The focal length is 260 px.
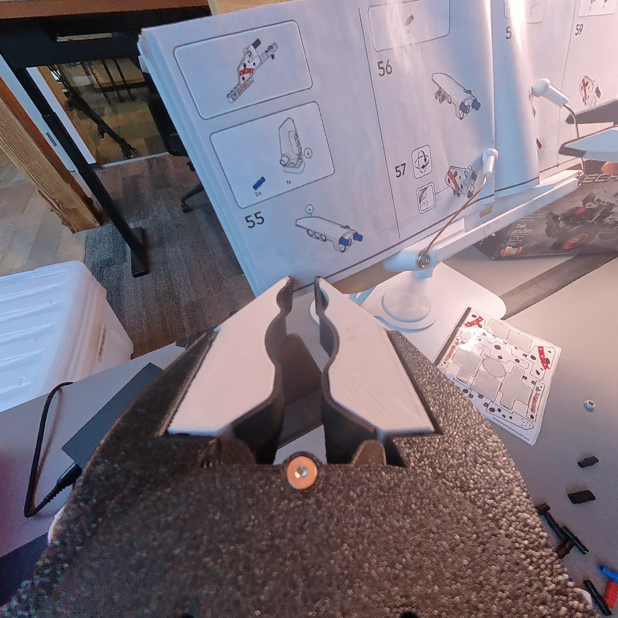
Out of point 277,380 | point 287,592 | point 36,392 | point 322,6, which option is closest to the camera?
point 287,592

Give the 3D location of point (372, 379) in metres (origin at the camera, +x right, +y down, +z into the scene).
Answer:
(0.019, 0.021, 0.078)

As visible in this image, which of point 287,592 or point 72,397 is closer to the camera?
point 287,592

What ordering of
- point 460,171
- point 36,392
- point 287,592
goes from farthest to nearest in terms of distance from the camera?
point 36,392 → point 460,171 → point 287,592

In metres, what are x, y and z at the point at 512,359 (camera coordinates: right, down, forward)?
(0.231, 0.057, 0.294)

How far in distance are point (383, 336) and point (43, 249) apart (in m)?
2.492

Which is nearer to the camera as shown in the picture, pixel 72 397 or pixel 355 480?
pixel 355 480

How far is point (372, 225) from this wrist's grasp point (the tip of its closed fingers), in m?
0.054

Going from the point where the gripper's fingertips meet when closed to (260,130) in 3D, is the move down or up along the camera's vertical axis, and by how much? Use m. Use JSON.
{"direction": "up", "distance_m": 0.068}

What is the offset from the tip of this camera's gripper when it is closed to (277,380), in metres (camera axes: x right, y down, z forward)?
(-0.009, 0.036, -0.075)

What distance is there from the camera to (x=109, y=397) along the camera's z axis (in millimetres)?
296

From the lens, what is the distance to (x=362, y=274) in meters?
0.173

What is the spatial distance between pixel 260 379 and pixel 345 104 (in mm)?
141

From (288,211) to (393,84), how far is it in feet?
0.297

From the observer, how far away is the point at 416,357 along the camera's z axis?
0.281 feet

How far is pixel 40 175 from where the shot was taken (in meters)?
1.582

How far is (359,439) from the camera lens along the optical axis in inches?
2.74

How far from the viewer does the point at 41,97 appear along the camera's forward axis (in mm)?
1091

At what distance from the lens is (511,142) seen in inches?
7.30

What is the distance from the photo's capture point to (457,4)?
144 millimetres

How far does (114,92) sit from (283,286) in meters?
5.195

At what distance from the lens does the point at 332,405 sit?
0.232ft

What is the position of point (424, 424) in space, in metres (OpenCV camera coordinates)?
(0.029, 0.029, 0.066)

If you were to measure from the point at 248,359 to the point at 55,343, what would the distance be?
34.40 inches

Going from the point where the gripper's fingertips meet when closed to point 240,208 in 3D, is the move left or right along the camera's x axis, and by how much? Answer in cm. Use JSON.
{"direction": "left", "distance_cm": 3.3}

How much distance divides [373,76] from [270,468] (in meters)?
0.179
